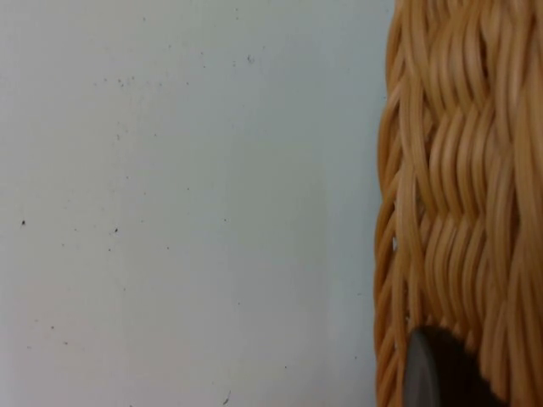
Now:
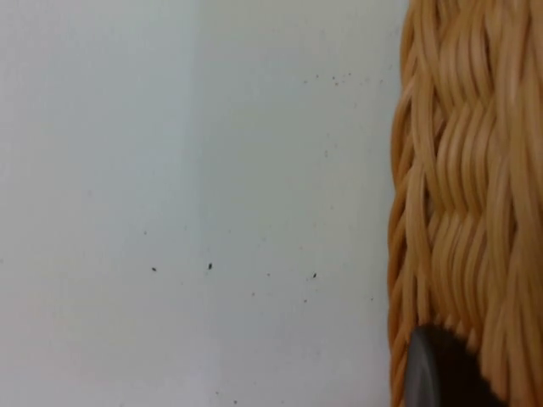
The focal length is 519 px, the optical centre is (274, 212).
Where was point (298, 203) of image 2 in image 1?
[97, 175]
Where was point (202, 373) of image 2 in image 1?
[22, 305]
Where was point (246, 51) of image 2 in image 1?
[44, 61]
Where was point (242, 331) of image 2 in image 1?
[55, 273]
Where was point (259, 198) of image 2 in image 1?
[63, 172]
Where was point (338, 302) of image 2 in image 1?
[138, 249]
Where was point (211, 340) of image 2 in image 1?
[29, 280]
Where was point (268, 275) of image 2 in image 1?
[75, 230]
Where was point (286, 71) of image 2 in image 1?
[79, 76]
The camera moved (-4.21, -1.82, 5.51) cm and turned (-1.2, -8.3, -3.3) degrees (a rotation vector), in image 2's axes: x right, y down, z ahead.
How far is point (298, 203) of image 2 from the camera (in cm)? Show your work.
In image 1: (97, 175)
Lens distortion: small
With the camera's turn undone = (97, 175) rotated by (1.2, 8.3, 3.3) degrees = (180, 158)
Parallax in x = 180 - 298 = -118 px
Pixels from centre = 180 - 274 = -94 px
Depth = (focal length * move right - pixels from centre * move ahead) / parallax = (519 * (-4.21) - (-94) * 5.51) / (-118) = (-2184.99 - (-517.94)) / (-118) = -1667.05 / (-118) = 14.1 cm
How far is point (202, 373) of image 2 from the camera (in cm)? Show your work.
In image 1: (22, 305)
Lens distortion: small
With the camera's turn undone = (22, 305) rotated by (1.2, 8.3, 3.3) degrees = (106, 277)
Parallax in x = 106 - 202 = -96 px
Pixels from centre = 106 - 274 = -168 px
Depth = (focal length * move right - pixels from centre * move ahead) / parallax = (519 * (-4.21) - (-168) * 5.51) / (-96) = (-2184.99 - (-925.68)) / (-96) = -1259.31 / (-96) = 13.1 cm
